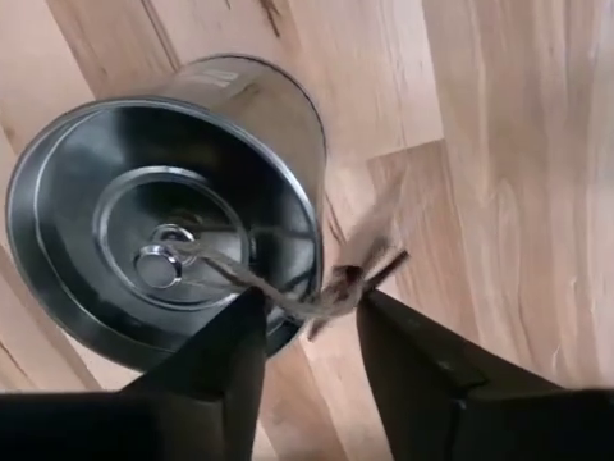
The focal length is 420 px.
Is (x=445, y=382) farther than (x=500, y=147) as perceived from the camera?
No

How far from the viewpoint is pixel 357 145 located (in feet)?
0.527

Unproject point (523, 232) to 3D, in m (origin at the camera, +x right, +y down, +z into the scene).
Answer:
(0.089, 0.001, 0.176)

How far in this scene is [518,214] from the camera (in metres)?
0.173

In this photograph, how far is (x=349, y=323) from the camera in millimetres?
199

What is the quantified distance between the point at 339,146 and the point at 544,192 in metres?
0.083

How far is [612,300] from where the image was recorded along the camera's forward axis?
190 millimetres

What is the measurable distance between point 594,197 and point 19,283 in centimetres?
25.8

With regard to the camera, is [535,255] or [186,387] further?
[535,255]

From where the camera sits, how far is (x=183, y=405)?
1.54 inches

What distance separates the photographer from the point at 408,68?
14.8 centimetres

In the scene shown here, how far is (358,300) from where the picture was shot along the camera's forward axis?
0.338 ft

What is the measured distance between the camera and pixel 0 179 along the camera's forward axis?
0.558ft

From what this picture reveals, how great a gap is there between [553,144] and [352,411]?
16.0cm

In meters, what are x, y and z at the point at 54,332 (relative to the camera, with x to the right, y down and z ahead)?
(-0.133, 0.054, 0.208)

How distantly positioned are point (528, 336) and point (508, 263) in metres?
0.042

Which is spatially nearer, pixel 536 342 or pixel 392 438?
pixel 392 438
